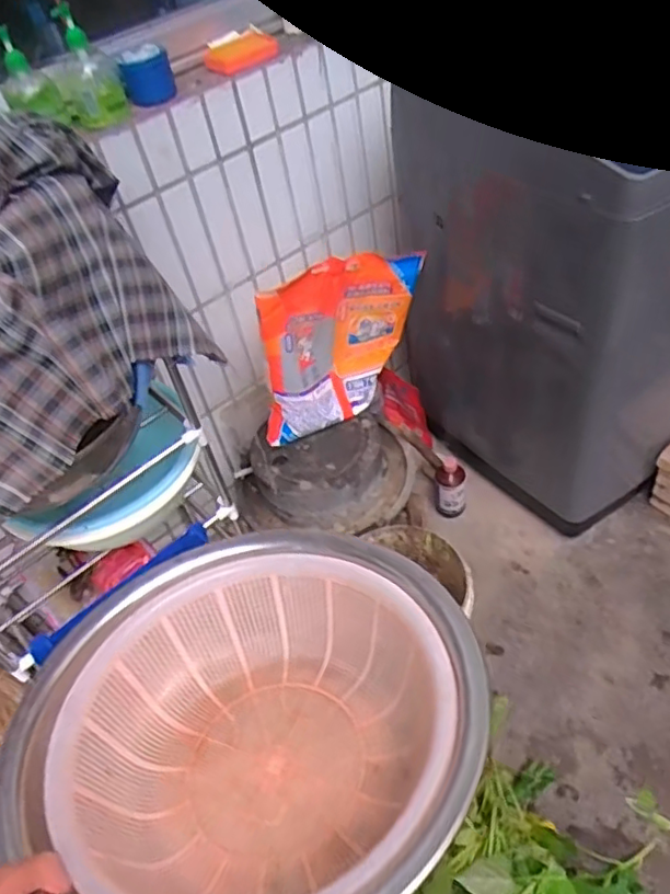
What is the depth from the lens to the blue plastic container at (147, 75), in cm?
109.6
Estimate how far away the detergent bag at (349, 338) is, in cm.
132.7
